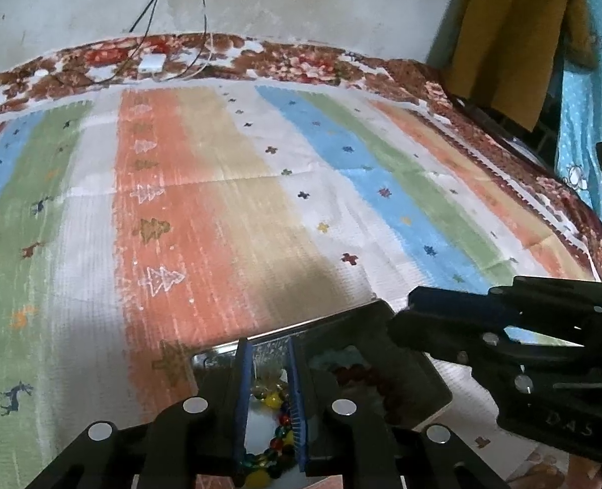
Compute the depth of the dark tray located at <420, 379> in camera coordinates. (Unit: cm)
Estimated at 18 centimetres.
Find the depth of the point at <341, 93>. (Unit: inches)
Roughly 32 inches from the viewpoint.
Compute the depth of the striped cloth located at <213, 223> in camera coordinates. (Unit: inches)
The striped cloth located at <213, 223> sits about 13 inches away.
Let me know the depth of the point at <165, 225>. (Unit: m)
Maybe 0.31 metres.
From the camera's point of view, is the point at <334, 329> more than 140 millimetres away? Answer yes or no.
Yes
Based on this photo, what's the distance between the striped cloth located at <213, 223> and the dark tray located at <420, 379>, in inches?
roughly 10 inches
